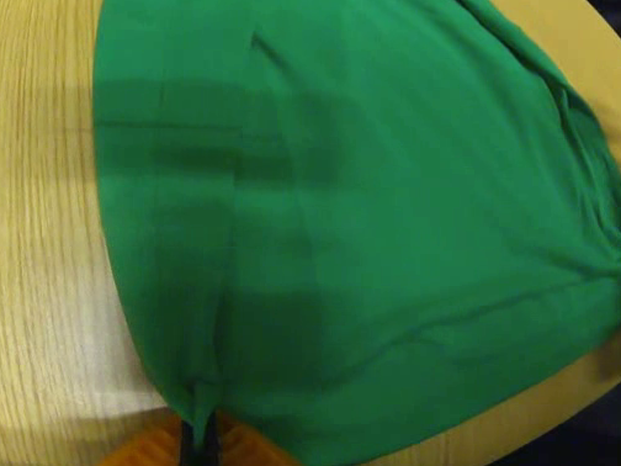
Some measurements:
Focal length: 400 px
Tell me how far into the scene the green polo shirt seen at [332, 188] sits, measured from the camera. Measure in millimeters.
167mm
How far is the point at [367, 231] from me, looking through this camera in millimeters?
168mm
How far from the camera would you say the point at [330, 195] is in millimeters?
166mm
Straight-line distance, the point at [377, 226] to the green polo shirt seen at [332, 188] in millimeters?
27mm
